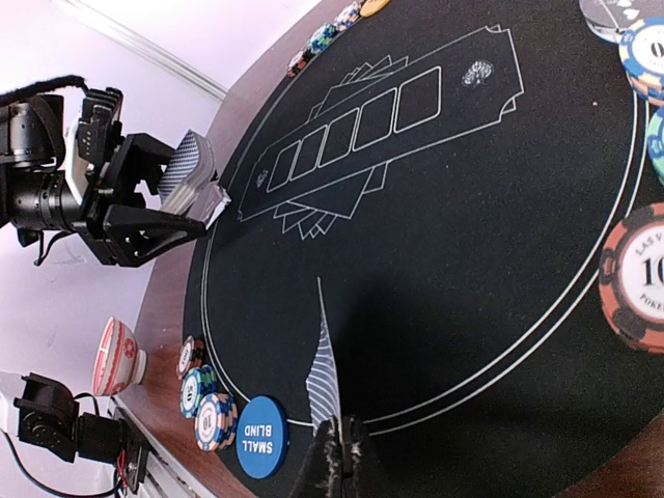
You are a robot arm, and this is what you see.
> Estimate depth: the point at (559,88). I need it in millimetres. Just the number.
125
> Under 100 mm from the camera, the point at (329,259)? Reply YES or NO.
NO
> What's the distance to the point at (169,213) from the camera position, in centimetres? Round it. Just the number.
24
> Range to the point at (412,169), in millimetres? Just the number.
177
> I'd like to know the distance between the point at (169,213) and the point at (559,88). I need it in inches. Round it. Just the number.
10
